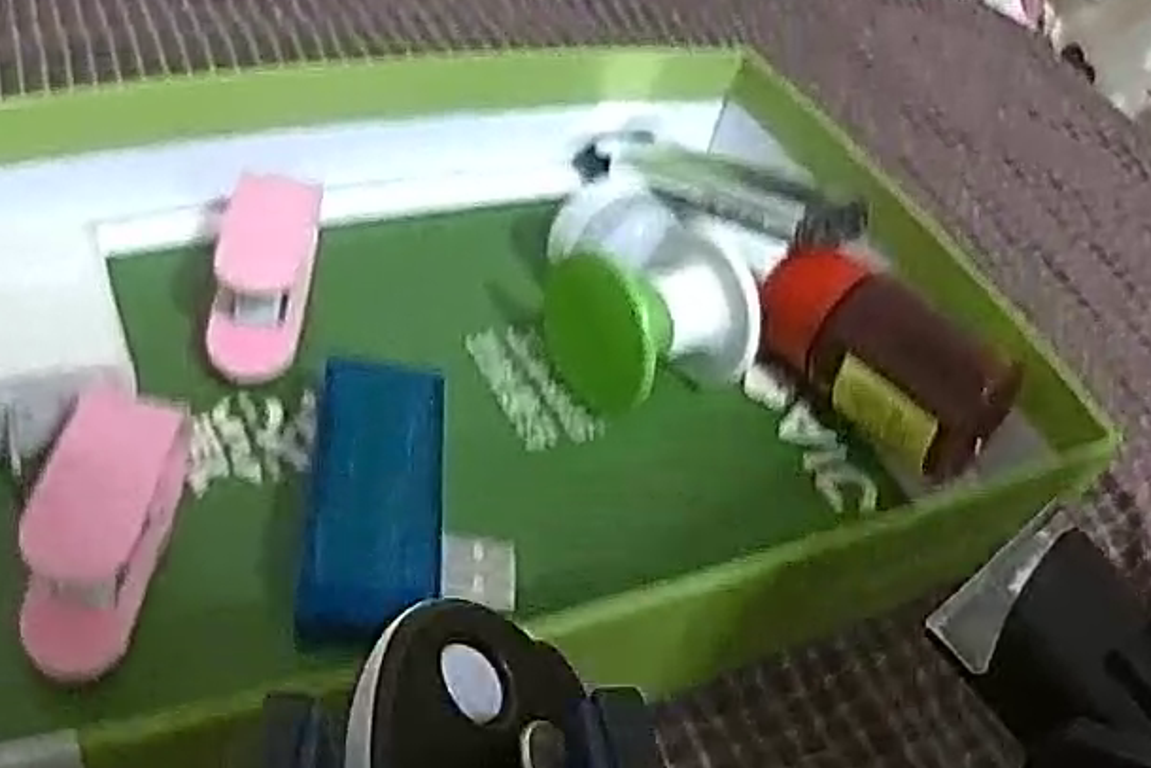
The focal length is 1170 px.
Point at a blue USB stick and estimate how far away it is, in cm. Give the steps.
Position in the image: (373, 513)
Endpoints: (303, 502), (443, 506)
Apparent span = sqrt((443 - 303)^2 + (506 - 502)^2) = 140 px
Actual span ≈ 2.3 cm
Depth = focal length * actual span / apparent span = 1170 * 2.3 / 140 = 19.2 cm
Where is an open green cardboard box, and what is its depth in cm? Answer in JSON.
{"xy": [900, 576], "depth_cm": 19.9}
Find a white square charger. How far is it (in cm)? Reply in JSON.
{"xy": [23, 343], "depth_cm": 19.1}
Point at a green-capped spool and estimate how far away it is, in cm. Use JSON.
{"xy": [605, 330], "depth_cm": 22.0}
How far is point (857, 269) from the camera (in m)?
0.235
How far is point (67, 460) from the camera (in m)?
0.171
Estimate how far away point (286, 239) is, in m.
0.217
